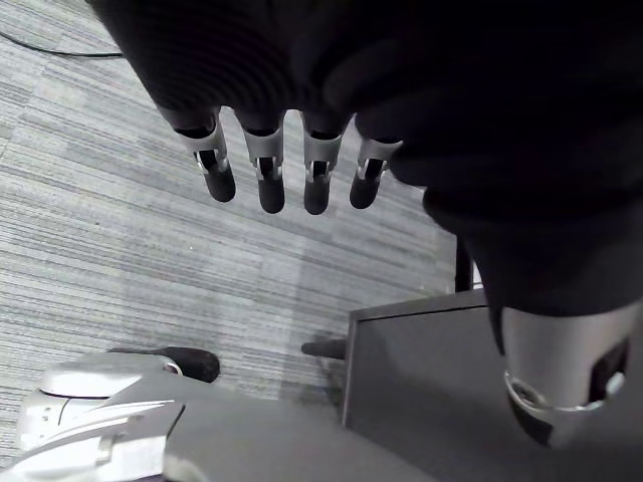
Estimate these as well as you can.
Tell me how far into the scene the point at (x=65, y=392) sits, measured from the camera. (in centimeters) 23
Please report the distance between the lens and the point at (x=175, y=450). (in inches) 4
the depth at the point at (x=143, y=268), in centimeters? 55
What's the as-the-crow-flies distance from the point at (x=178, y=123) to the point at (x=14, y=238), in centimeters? 60
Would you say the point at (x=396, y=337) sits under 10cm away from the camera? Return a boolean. false
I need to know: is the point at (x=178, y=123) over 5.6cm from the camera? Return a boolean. true
